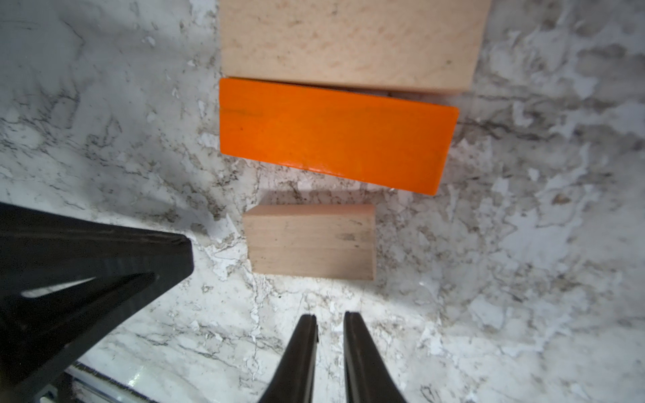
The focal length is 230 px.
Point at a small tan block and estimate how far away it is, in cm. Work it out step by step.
Location: (311, 244)
Endpoints: (246, 242), (375, 242)
Apparent size = 375 − 246 = 129 px
Real size ≈ 5.8 cm
Distance from the camera = focal length × real size ÷ apparent size = 230 × 5.8 ÷ 129 = 10.3 cm
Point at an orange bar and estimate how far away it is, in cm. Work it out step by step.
Location: (331, 136)
Endpoints: (219, 117), (448, 152)
Apparent size = √((448 − 219)² + (152 − 117)²) = 232 px
Real size ≈ 8.8 cm
Distance from the camera = focal length × real size ÷ apparent size = 230 × 8.8 ÷ 232 = 8.7 cm
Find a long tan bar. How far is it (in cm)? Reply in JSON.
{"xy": [348, 42], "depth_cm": 7.5}
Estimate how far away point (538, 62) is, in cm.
7.5
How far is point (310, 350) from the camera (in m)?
0.078
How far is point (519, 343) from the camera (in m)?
0.101
